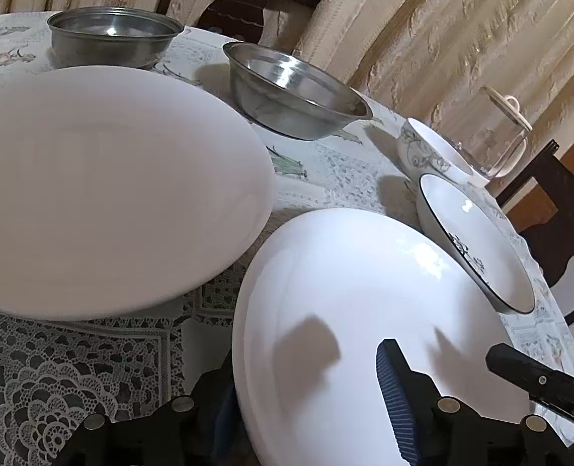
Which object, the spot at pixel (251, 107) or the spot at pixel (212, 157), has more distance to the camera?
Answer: the spot at pixel (251, 107)
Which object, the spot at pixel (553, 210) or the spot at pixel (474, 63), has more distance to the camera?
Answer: the spot at pixel (474, 63)
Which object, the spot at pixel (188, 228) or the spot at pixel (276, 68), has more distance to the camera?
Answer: the spot at pixel (276, 68)
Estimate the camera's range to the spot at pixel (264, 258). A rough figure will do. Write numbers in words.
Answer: thirteen centimetres
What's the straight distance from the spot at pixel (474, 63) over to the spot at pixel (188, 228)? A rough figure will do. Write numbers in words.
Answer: eighty-eight centimetres
